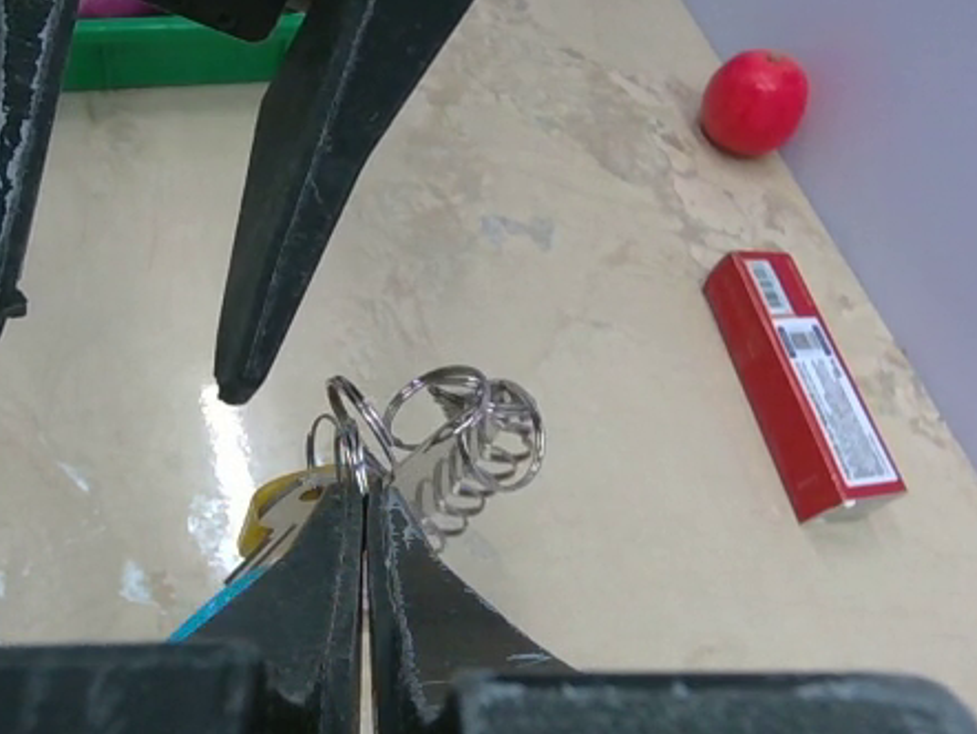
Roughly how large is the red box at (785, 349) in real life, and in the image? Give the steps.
Real size ≈ 18.7 cm
Endpoints: (744, 252), (855, 510)
Size in pixels = √((855 - 744)² + (510 - 252)²) = 281 px
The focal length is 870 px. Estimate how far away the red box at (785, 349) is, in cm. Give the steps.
Depth = focal length · real size / size in pixels = 870 · 18.7 / 281 = 57.9 cm
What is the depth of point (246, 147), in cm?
61.0
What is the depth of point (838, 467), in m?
0.522
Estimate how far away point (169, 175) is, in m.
0.585
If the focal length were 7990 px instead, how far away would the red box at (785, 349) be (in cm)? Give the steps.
Depth = focal length · real size / size in pixels = 7990 · 18.7 / 281 = 531.7 cm
